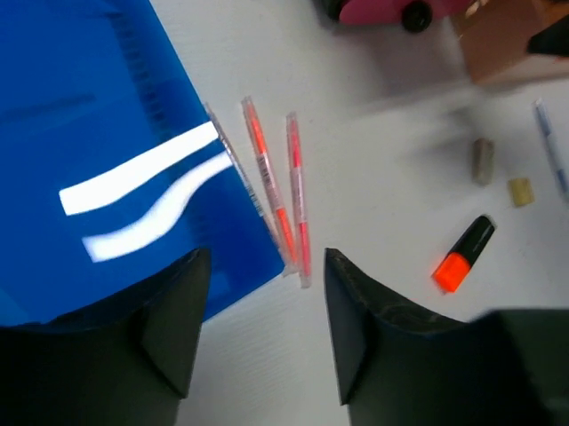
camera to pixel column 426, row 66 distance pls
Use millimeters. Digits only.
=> 401
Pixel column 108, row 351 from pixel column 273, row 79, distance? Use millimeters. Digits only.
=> 293
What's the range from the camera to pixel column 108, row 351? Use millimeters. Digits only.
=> 64
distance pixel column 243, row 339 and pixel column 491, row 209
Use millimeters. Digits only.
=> 326
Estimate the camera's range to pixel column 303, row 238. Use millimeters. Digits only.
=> 300
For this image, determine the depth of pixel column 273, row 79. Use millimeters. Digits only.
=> 315
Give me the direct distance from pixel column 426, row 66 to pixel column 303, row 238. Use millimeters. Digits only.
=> 265
